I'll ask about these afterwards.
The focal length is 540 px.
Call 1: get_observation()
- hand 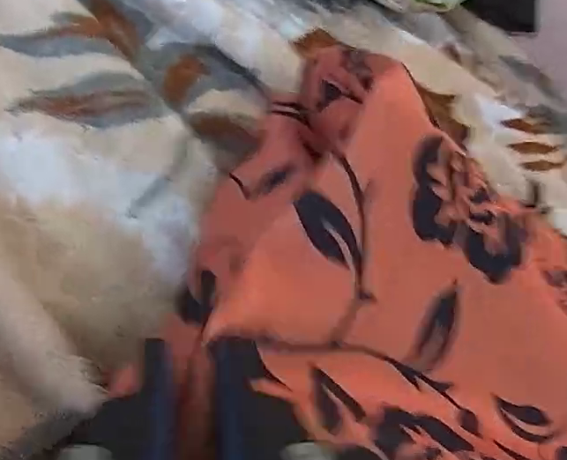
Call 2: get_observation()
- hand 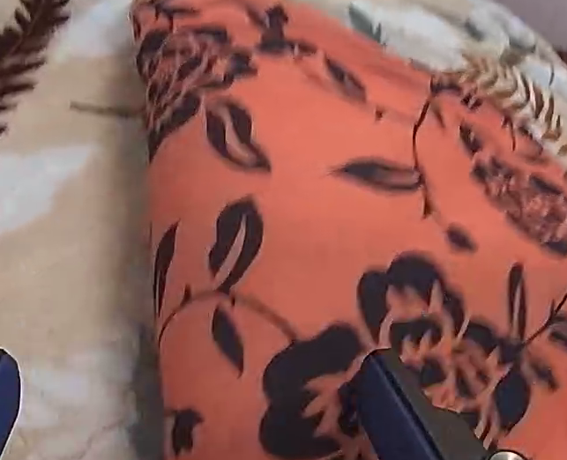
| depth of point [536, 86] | 47.4 centimeters |
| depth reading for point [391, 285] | 14.7 centimeters |
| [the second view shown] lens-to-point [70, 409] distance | 15.9 centimeters |
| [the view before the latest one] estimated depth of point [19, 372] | 14.4 centimeters |
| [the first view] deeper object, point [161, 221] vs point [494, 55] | point [494, 55] |
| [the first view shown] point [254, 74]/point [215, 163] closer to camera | point [215, 163] |
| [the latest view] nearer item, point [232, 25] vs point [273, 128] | point [273, 128] |
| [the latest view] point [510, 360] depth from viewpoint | 15.0 centimeters |
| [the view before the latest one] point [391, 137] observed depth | 16.1 centimeters |
